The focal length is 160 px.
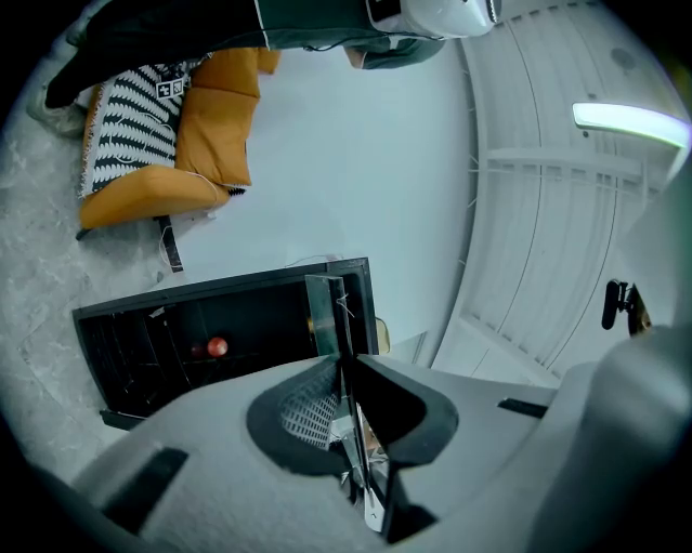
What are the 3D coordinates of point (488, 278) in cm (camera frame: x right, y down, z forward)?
(170.6, 2.8, 159.0)

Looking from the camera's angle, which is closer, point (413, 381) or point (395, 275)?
point (413, 381)

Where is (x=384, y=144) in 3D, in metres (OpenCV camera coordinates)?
(0.273, -0.933, 0.952)

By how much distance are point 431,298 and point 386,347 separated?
158.3cm

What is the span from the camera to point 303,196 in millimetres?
920

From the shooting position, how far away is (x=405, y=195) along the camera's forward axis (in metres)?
1.16

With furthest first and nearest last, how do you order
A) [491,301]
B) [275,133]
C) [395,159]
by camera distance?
[491,301]
[395,159]
[275,133]

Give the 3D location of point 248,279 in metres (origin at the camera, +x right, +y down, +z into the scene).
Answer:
(-0.205, 0.007, 0.316)

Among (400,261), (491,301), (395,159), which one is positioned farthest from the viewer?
(491,301)

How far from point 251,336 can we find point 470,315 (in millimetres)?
2425

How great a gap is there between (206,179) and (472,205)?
2.25 m

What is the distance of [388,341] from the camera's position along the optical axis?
451mm

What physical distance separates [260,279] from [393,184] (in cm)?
115.8

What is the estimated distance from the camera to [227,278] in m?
0.30

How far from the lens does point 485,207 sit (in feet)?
4.41

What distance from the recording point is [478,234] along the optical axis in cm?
146.9

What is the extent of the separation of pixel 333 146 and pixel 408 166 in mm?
604

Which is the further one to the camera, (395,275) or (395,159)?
(395,275)

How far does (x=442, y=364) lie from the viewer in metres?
2.41

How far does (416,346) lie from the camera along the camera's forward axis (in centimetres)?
236.6

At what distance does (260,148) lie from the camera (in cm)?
73.2

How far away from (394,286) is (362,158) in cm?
107.3

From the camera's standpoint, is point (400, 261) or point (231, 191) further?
point (400, 261)
